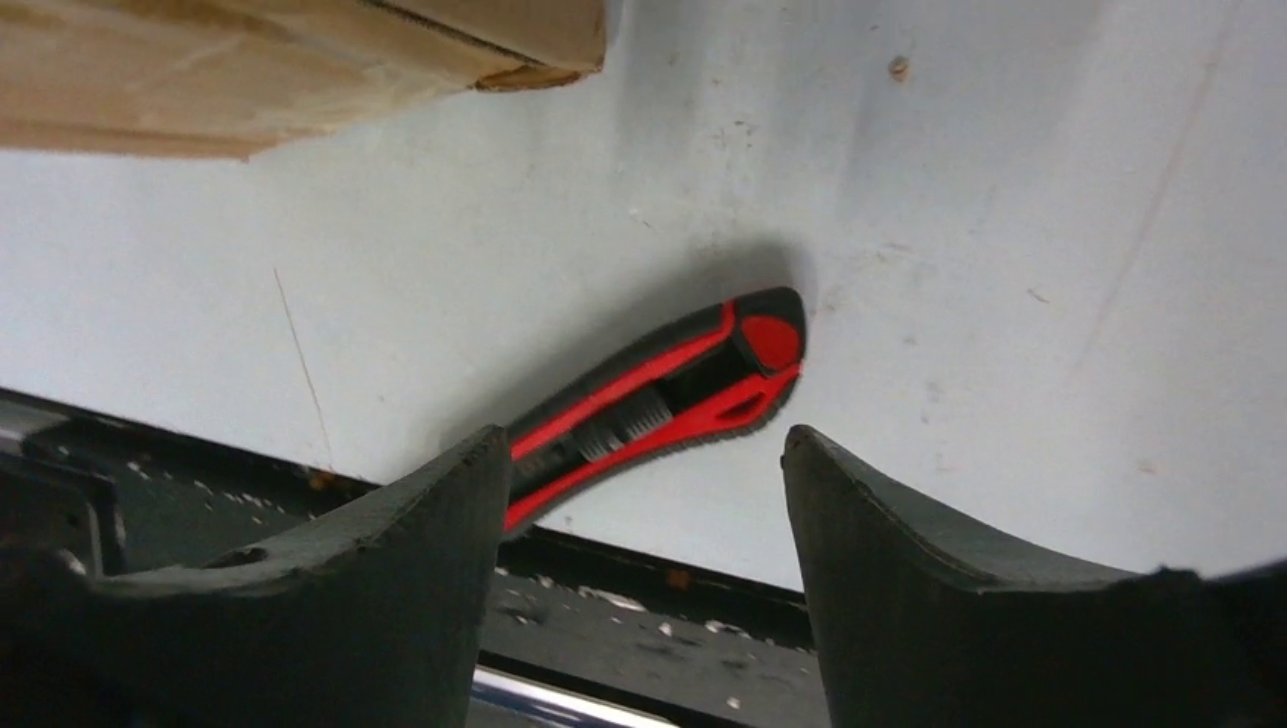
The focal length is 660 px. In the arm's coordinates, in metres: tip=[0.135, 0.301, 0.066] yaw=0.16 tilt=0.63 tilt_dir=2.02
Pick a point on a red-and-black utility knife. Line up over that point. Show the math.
Red-and-black utility knife: pixel (689, 387)
Spot straight below the gripper: (680, 381)
Error right in the picture ≈ 0.003 m
Error up in the picture ≈ -0.001 m
Picture right, in the arm's axes = (cos(yaw), sin(yaw)) = (cos(0.16), sin(0.16)) = (0.987, 0.159)
Picture up, in the arm's axes = (-sin(yaw), cos(yaw)) = (-0.159, 0.987)
Move = error right * picture right + error up * picture up = 0.003 * (0.987, 0.159) + (-0.001) * (-0.159, 0.987) = (0.003, -0.001) m
Goal = tip + move = (0.135, 0.301) + (0.003, -0.001) = (0.138, 0.300) m
Length of the move = sqrt(0.003^2 + (-0.001)^2) = 0.003 m
Lined up before moving (within 0.02 m)? 0.003 < 0.02, so yes
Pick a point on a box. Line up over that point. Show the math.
Box: pixel (135, 76)
Spot straight below the gripper: (680, 381)
Error right in the picture ≈ -0.094 m
Error up in the picture ≈ 0.079 m
Picture right, in the arm's axes = (cos(yaw), sin(yaw)) = (cos(0.16), sin(0.16)) = (0.987, 0.159)
Picture up, in the arm's axes = (-sin(yaw), cos(yaw)) = (-0.159, 0.987)
Move = error right * picture right + error up * picture up = -0.094 * (0.987, 0.159) + 0.079 * (-0.159, 0.987) = (-0.105, 0.063) m
Goal = tip + move = (0.135, 0.301) + (-0.105, 0.063) = (0.030, 0.364) m
Length of the move = sqrt((-0.105)^2 + 0.063^2) = 0.122 m
Lined up before moving (within 0.02 m)? 0.122 >= 0.02, so no
